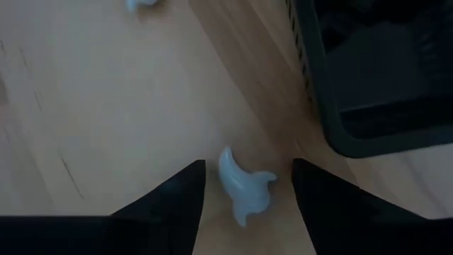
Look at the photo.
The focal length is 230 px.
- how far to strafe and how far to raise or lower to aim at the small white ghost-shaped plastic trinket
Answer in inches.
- 0.1 in left, 0.3 in down
